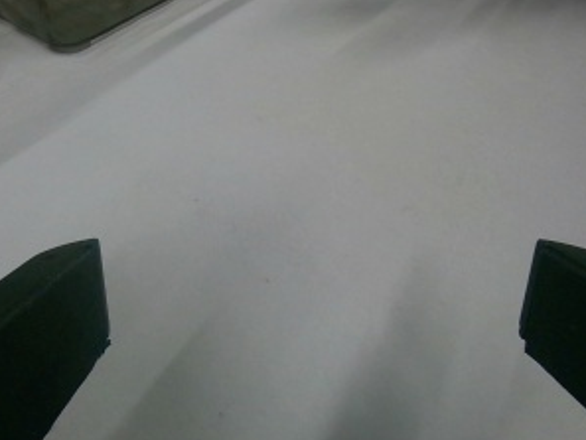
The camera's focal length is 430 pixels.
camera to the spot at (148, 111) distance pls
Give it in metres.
about 0.177 metres
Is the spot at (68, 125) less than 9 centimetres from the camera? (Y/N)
N
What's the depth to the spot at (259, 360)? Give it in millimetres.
about 122 millimetres
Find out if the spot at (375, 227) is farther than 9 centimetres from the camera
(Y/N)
Y
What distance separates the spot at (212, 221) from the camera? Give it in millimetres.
about 148 millimetres
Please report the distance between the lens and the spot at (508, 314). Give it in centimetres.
about 14.4 centimetres
